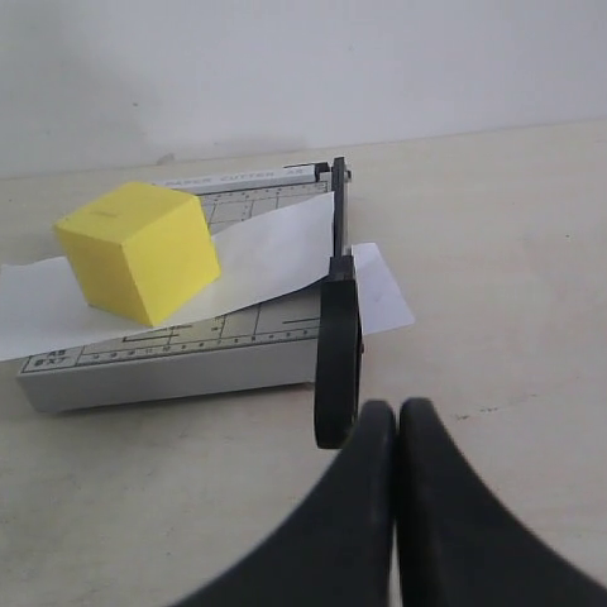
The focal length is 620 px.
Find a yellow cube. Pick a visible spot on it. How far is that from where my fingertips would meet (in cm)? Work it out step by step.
Where the fingertips would meet: at (397, 446), depth: about 12.1 cm
Yellow cube: at (138, 245), depth: about 35.9 cm
Forward = object depth - fingertip depth = 35.9 - 12.1 = 23.8 cm
Right of the fingertips: about -14.8 cm
Down from the fingertips: about -4.7 cm
Total distance = sqrt(forward^2 + right^2 + down^2) = sqrt(23.8^2 + (-14.8)^2 + (-4.7)^2) = 28.4 cm
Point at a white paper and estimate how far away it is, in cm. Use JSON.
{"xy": [272, 253], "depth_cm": 43.5}
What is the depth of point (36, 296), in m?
0.419
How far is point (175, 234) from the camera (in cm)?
38.0
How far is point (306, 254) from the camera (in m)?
0.424
